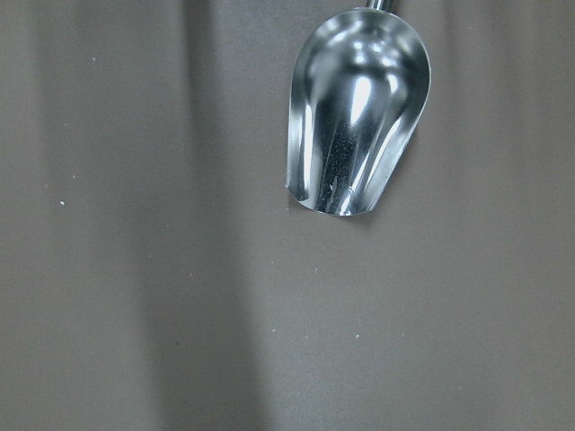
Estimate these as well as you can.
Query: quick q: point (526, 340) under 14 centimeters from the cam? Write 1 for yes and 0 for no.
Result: 0
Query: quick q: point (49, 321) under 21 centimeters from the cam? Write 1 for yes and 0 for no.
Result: 0
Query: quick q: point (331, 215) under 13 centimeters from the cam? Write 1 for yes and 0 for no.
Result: 0
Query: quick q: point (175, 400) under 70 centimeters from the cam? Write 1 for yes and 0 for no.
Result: 1
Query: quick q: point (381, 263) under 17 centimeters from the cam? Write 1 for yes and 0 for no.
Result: 0
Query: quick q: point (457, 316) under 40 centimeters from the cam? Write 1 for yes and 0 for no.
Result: 1
